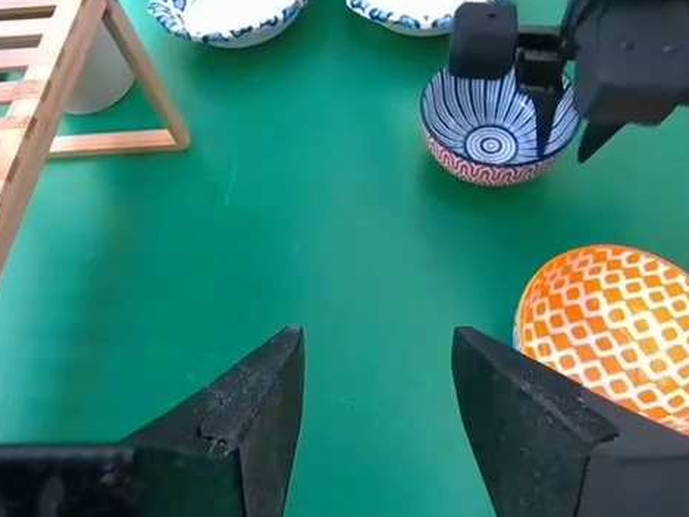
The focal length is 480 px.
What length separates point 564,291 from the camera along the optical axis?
0.30 meters

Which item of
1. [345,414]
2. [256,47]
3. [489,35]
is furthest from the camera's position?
[256,47]

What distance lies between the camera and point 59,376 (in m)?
0.35

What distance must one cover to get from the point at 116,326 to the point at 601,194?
0.40 meters

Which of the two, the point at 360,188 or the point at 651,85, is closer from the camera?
the point at 651,85

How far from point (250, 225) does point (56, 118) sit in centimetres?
16.7

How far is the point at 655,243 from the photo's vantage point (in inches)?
14.10

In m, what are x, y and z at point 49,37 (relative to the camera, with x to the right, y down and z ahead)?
(-0.173, -0.129, 0.274)

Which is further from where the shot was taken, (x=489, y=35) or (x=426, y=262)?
(x=426, y=262)

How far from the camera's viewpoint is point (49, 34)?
27.6 centimetres

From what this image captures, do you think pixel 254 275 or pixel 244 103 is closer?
pixel 254 275

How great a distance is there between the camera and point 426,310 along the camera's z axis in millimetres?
351

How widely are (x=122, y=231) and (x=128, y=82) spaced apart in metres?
0.18

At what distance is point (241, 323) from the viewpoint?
36.0 centimetres

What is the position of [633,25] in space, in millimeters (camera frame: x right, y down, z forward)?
(145, -117, 240)

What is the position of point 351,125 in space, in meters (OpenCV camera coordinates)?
(0.007, -0.122, 0.439)

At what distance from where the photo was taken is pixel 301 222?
39.6cm

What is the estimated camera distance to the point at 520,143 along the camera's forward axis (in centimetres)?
40.1

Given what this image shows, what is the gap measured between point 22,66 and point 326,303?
0.789ft

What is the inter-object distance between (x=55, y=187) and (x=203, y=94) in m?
0.17

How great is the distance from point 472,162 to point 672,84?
5.61 inches

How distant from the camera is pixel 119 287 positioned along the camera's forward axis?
0.39 meters

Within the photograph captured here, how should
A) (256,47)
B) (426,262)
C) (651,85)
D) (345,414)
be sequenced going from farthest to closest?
(256,47) → (426,262) → (345,414) → (651,85)
